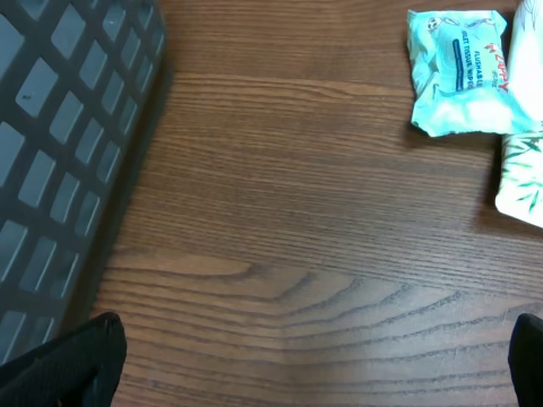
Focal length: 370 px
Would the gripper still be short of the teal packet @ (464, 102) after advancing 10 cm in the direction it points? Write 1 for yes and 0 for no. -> 1
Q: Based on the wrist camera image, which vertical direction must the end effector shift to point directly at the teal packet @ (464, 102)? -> up
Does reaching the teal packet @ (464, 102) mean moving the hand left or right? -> right
